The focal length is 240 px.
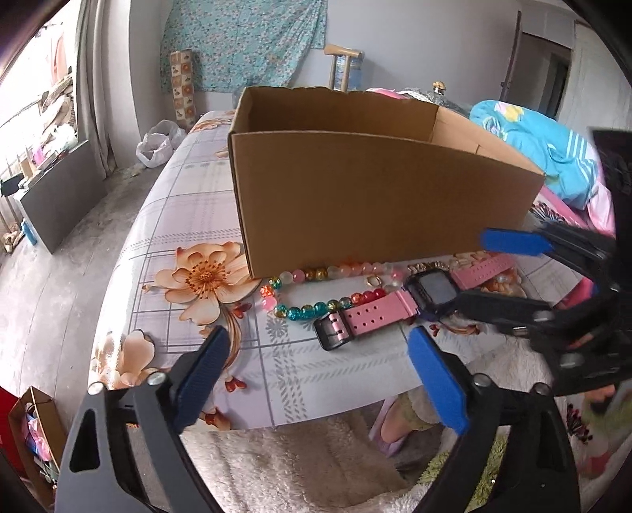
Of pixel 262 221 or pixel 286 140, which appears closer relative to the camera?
pixel 286 140

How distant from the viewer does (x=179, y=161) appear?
312 mm

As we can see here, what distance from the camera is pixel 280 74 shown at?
4.913 ft

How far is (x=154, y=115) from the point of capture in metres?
1.27

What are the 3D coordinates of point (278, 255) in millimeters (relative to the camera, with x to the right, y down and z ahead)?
(-26, -7, 166)

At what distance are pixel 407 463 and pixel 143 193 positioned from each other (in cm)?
158.0

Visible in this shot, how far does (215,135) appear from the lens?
1.296 feet

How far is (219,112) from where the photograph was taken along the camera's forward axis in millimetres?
549

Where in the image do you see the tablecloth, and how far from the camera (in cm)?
(190, 221), 21.7 cm

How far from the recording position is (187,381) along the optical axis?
6.7 centimetres

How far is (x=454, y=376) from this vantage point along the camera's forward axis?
68mm

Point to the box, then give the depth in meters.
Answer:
[379,205], 0.155 meters

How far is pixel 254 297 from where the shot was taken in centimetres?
17.1

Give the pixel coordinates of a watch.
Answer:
(431,288)

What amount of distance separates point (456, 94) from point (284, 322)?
2.75m

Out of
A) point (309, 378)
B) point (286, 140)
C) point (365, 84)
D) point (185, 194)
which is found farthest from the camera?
point (365, 84)

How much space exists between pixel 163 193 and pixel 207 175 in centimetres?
6.3

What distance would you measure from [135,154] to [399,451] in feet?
6.77

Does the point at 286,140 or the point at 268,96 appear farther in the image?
the point at 268,96

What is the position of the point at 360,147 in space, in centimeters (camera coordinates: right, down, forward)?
(2.3, -6.3, 11.8)
